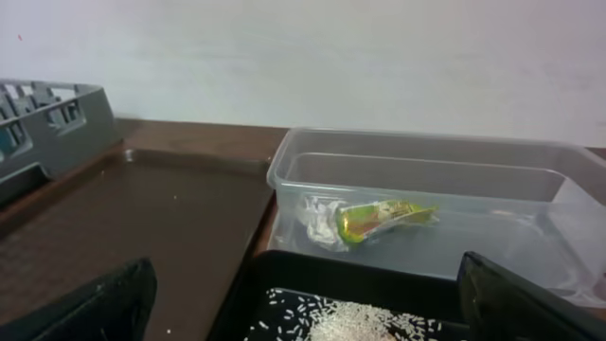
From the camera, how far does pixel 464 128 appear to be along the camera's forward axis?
557 millimetres

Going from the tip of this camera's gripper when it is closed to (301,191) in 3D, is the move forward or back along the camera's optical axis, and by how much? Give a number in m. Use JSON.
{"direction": "forward", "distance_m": 0.187}

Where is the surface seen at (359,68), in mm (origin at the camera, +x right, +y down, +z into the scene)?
(104, -177, 540)

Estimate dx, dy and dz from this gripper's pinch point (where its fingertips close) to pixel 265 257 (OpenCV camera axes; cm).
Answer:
(-3.2, 4.6, 18.7)

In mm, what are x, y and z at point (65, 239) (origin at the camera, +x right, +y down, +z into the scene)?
(-265, 79, 343)

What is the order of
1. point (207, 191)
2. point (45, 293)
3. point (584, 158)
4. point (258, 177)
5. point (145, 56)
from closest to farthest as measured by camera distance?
point (45, 293) < point (584, 158) < point (207, 191) < point (258, 177) < point (145, 56)

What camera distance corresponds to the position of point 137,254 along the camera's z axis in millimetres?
324

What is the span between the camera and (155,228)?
0.359 m

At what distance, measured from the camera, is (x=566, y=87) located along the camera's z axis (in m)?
0.496

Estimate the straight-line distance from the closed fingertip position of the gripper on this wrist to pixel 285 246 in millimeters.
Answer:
239

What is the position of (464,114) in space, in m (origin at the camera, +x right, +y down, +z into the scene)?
(0.293, -0.098, 0.545)

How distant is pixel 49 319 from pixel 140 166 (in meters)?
0.472

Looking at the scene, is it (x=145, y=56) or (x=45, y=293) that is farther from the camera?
(x=145, y=56)

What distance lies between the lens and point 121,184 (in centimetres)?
44.2

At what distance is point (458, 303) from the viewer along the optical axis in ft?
0.808

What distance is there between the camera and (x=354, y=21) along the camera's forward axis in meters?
0.504

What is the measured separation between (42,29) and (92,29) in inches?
4.50

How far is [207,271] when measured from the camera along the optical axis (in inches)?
11.97

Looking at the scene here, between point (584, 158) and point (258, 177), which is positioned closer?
point (584, 158)

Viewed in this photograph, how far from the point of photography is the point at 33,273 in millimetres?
302

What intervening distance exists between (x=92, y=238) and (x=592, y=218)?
1.726ft

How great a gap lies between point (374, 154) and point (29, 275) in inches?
14.97

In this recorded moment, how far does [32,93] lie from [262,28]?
45.5cm

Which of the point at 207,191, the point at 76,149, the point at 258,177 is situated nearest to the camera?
the point at 207,191

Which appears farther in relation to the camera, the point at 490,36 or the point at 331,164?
the point at 490,36

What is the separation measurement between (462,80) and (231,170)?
414 millimetres

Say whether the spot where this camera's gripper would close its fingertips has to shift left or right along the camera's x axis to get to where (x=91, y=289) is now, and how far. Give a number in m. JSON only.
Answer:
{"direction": "left", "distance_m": 0.050}
